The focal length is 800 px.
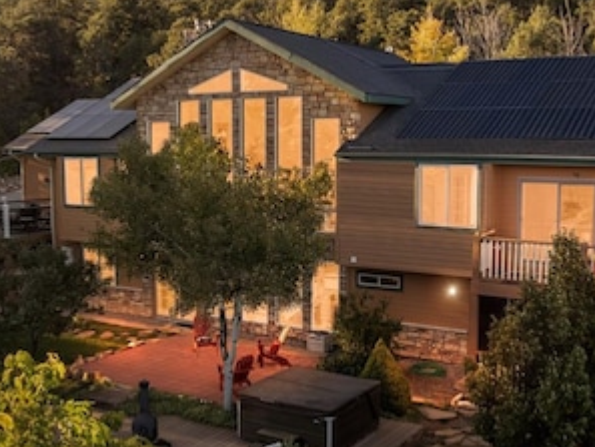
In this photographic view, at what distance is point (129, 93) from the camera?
22.3m

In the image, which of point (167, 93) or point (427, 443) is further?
point (167, 93)

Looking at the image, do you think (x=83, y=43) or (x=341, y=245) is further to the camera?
(x=83, y=43)

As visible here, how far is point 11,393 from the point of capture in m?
7.28

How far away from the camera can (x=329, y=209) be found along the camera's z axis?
65.3 feet

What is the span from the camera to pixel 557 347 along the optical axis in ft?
36.4

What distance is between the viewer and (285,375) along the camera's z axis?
1528 centimetres

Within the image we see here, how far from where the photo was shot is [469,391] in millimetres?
11895

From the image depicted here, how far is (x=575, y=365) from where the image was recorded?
1050cm

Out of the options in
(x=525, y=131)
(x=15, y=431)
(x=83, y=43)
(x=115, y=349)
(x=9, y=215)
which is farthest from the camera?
(x=83, y=43)

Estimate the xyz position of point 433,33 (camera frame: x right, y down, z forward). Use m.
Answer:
(7.08, -9.88, 41.53)

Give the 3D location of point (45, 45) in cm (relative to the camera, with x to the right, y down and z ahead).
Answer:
(-1817, -1284, 5803)

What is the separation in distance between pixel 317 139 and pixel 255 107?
1952 millimetres

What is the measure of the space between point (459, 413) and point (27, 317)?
9510 mm

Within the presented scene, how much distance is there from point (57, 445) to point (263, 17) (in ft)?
179

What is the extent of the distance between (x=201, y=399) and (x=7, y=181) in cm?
3646

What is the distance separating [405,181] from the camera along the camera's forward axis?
18.5m

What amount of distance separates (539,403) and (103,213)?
932 cm

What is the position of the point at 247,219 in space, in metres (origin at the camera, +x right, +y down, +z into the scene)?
(-0.91, -0.07, 14.69)

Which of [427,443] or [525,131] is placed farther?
[525,131]

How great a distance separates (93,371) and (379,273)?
7.10m

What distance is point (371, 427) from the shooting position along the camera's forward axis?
569 inches

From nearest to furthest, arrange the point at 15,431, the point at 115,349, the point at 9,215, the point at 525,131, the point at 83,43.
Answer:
1. the point at 15,431
2. the point at 525,131
3. the point at 115,349
4. the point at 9,215
5. the point at 83,43
